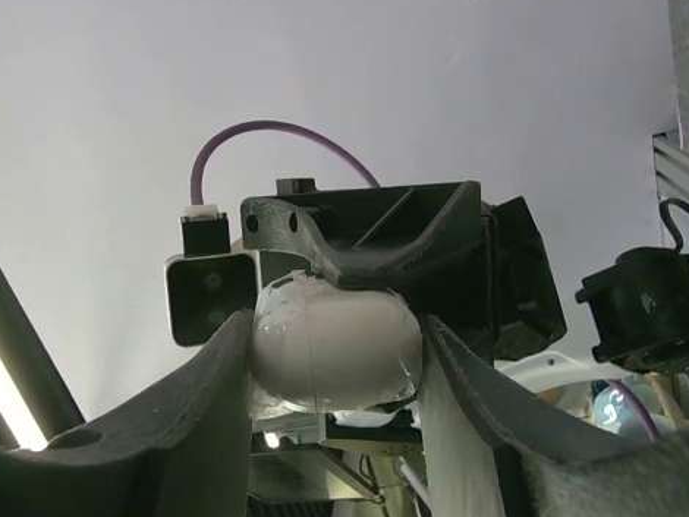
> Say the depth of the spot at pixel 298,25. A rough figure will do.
Its depth is about 66 cm.
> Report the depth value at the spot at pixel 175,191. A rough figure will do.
Around 77 cm.
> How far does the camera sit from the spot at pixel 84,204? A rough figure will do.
The camera is 79 cm from the spot at pixel 84,204.
